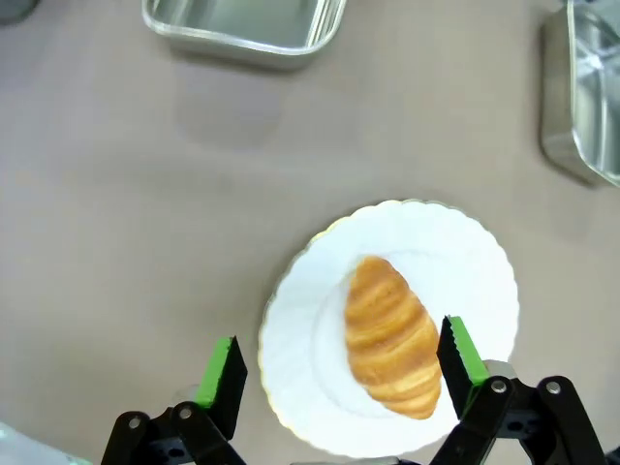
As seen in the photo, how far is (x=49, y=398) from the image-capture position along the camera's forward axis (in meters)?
0.236

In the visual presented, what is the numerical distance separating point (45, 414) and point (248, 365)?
0.221 meters

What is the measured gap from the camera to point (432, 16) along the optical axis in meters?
0.246

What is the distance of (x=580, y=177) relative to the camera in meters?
0.288

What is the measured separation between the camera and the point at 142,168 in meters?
0.229

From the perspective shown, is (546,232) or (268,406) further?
(546,232)

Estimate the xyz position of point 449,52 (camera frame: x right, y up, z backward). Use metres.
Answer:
(0.118, 0.156, -0.253)

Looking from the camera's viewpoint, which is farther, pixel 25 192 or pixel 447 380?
pixel 25 192

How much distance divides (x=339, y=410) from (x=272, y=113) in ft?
0.775

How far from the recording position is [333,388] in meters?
0.261

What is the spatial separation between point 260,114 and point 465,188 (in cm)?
17.2

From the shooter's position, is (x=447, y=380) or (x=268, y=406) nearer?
(x=447, y=380)

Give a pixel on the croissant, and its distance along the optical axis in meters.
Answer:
[391,333], 0.229 meters

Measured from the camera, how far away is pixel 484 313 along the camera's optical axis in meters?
0.272

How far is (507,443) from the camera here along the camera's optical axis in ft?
1.048

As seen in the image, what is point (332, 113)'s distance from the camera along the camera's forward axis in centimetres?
24.5

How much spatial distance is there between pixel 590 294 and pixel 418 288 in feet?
0.805

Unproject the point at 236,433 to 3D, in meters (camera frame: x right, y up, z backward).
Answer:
(-0.063, -0.168, -0.265)
